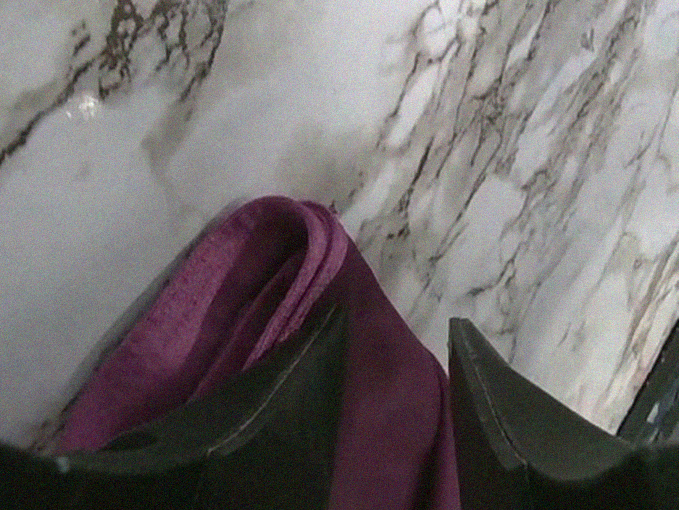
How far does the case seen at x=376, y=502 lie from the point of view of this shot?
That's 183 millimetres.
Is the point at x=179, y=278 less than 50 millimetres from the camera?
no
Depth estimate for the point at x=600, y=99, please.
It's 225 millimetres away.
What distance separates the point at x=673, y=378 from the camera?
The camera is 456 millimetres from the point at x=673, y=378.
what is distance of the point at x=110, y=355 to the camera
Roughly 121 millimetres.
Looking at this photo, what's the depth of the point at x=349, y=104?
It's 141 millimetres away.
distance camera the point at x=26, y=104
Around 98 millimetres.
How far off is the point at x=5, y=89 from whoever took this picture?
95 millimetres, roughly.
